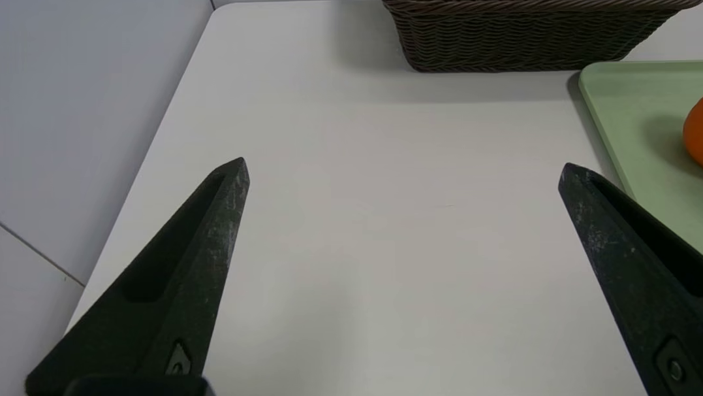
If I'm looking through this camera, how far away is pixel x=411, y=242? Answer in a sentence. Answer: In camera coordinates, pixel x=411, y=242 has a depth of 12.9 in.
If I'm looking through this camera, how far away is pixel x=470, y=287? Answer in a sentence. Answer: In camera coordinates, pixel x=470, y=287 has a depth of 11.8 in.
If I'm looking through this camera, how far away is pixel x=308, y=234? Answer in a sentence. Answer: In camera coordinates, pixel x=308, y=234 has a depth of 13.3 in.
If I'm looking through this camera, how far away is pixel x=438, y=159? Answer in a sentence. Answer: In camera coordinates, pixel x=438, y=159 has a depth of 14.8 in.
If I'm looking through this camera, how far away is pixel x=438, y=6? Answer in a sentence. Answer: In camera coordinates, pixel x=438, y=6 has a depth of 13.8 in.
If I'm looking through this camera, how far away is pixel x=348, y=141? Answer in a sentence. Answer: In camera coordinates, pixel x=348, y=141 has a depth of 15.6 in.
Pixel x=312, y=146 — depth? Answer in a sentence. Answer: In camera coordinates, pixel x=312, y=146 has a depth of 15.6 in.
